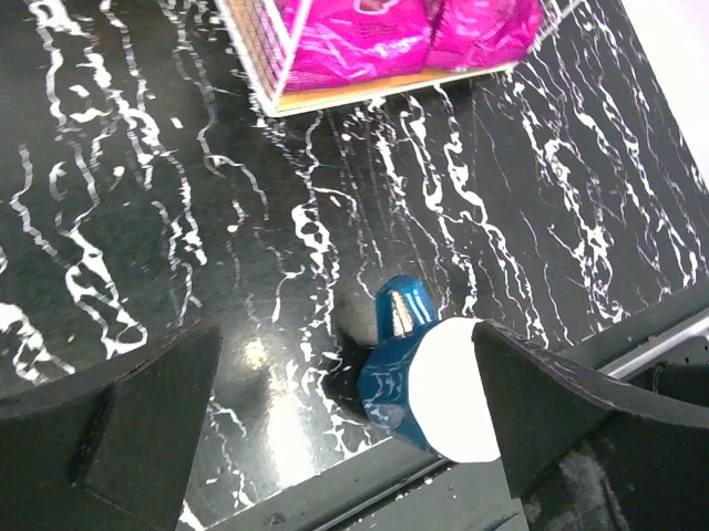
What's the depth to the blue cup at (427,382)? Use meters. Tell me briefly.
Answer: The estimated depth of the blue cup at (427,382) from the camera is 0.241 m.
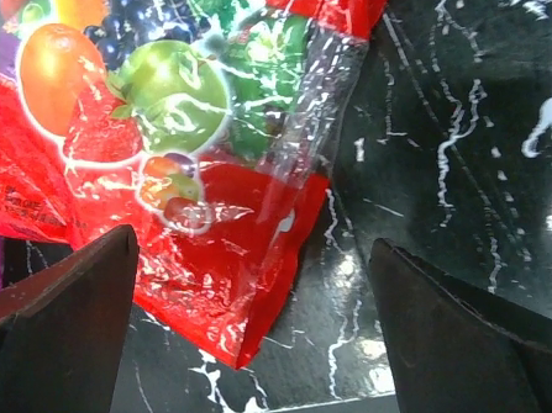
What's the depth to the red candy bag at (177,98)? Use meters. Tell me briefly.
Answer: The estimated depth of the red candy bag at (177,98) from the camera is 0.148 m.
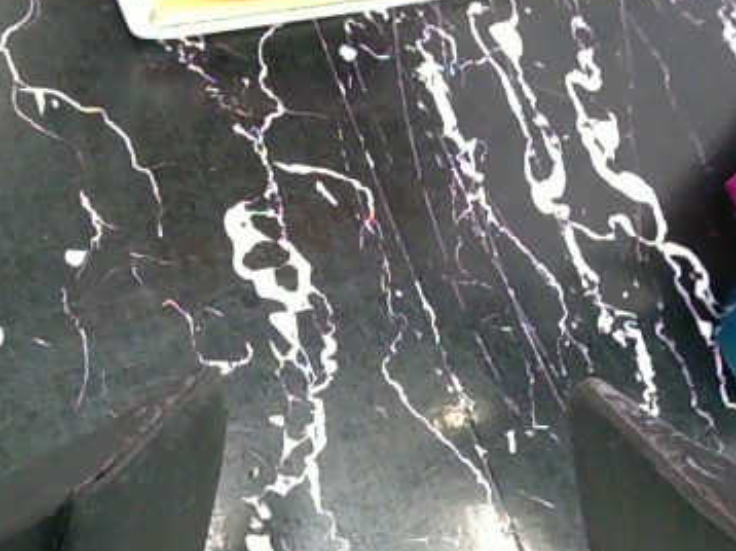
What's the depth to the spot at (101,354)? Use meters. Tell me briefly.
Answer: The estimated depth of the spot at (101,354) from the camera is 0.253 m.
